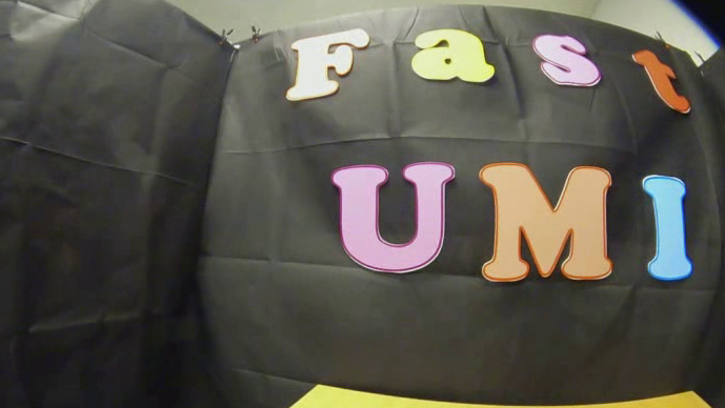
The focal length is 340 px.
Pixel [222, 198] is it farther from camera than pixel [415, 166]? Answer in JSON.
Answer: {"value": true}
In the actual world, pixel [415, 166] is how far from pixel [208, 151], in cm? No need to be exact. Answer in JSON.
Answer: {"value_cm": 65}
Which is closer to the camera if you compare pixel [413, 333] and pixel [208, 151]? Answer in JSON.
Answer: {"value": "pixel [413, 333]"}
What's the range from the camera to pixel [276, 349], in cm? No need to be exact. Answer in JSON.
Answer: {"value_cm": 80}
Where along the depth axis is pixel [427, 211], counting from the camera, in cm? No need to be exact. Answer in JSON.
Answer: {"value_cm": 80}
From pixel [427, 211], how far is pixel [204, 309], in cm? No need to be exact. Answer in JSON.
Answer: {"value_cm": 71}
